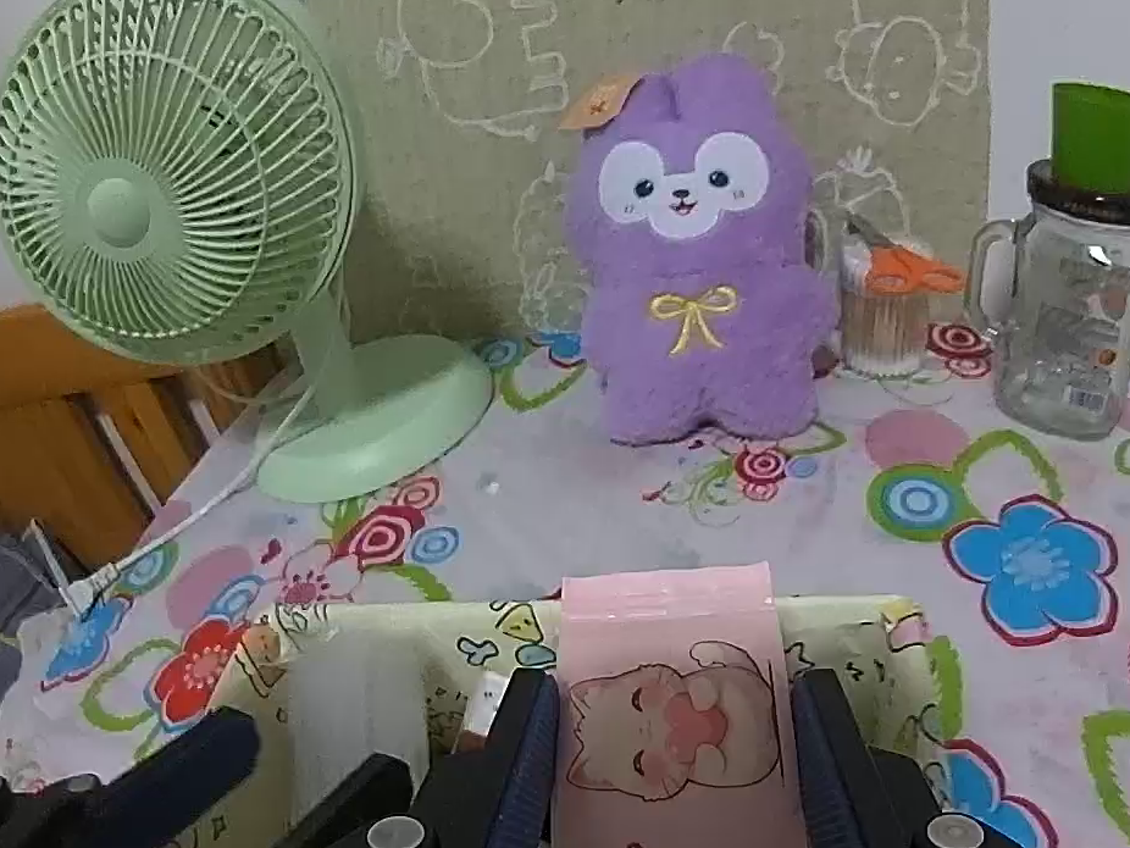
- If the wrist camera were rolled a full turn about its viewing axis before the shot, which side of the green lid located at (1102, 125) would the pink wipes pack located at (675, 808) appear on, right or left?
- left
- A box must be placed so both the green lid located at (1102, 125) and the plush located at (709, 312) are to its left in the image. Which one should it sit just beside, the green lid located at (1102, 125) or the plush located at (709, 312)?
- the green lid
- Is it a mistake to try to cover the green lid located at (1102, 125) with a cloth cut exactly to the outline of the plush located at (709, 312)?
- no
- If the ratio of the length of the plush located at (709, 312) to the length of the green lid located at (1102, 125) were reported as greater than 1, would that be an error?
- no
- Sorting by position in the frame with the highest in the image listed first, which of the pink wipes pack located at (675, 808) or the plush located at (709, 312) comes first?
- the plush
